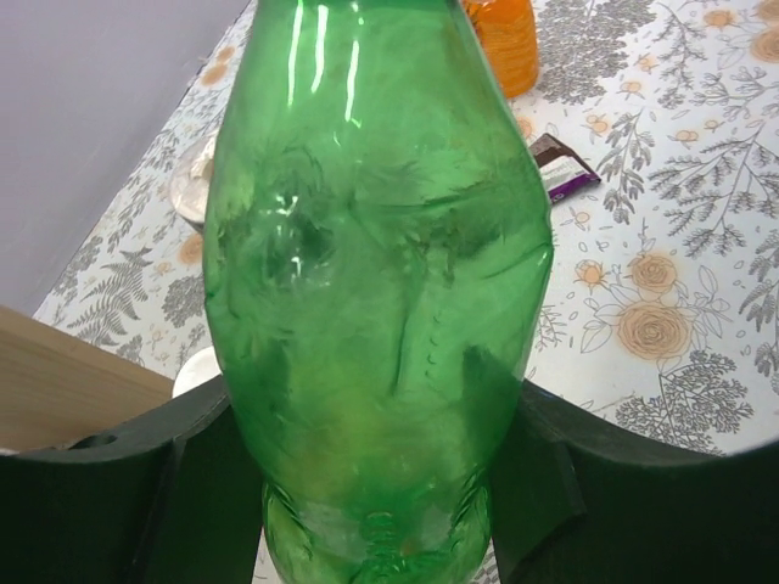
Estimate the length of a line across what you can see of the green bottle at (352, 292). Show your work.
Physical span ≈ 5.2 cm
Endpoints: (207, 292), (543, 292)
Span in the image = 543 − 207 = 336 px
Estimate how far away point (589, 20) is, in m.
0.44
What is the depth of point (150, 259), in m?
0.51
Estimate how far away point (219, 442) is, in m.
0.09
